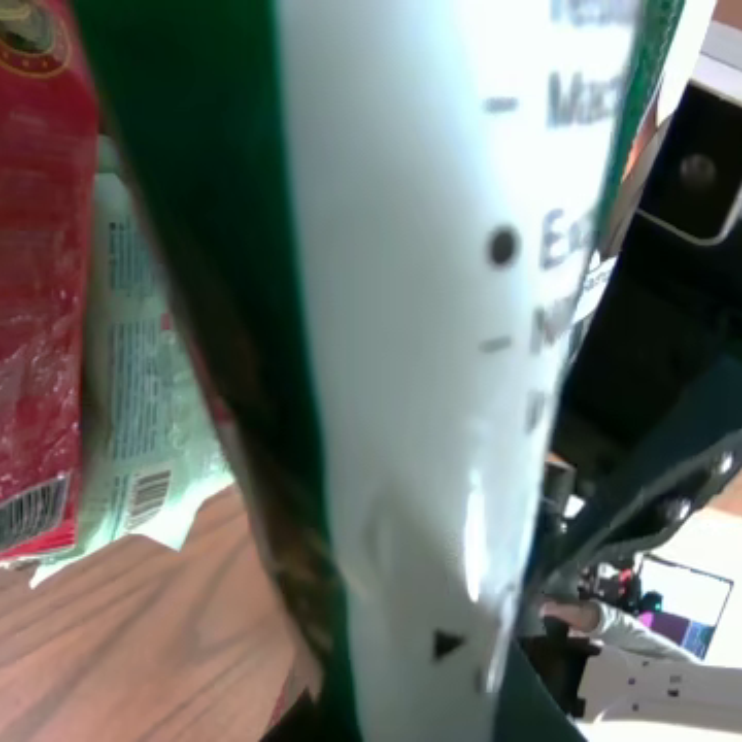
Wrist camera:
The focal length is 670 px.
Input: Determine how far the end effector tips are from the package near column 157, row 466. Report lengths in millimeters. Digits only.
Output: 131
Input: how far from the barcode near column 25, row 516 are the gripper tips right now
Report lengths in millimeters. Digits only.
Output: 116
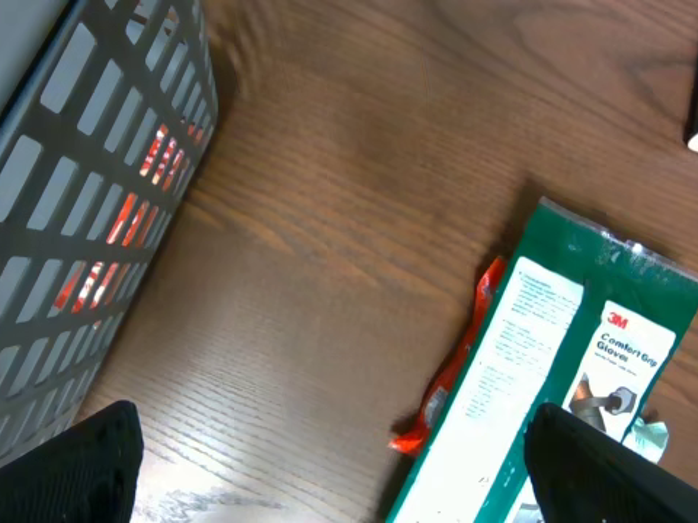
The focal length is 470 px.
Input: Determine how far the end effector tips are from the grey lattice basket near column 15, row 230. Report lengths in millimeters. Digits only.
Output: 119
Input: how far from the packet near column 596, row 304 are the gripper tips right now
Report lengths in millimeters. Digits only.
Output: 301
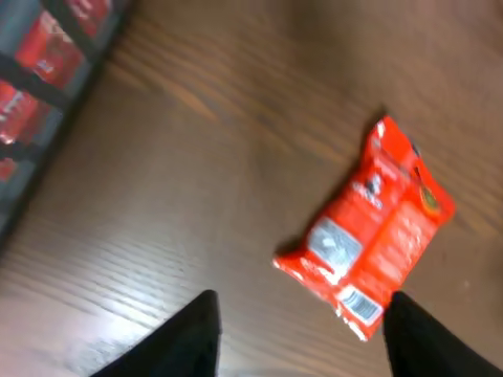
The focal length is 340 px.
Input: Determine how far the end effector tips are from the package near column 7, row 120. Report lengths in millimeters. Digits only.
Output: 166
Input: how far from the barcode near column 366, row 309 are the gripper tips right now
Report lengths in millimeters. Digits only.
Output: 219
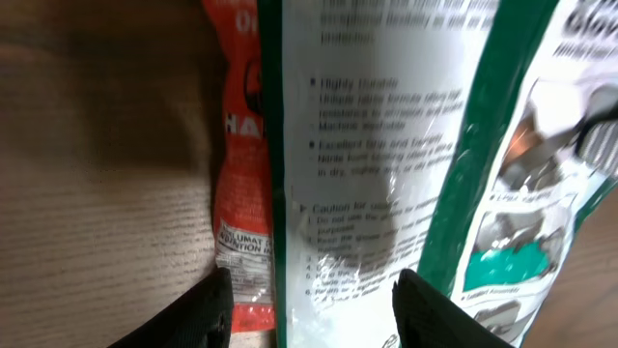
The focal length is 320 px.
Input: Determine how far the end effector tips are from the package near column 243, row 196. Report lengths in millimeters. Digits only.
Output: 35
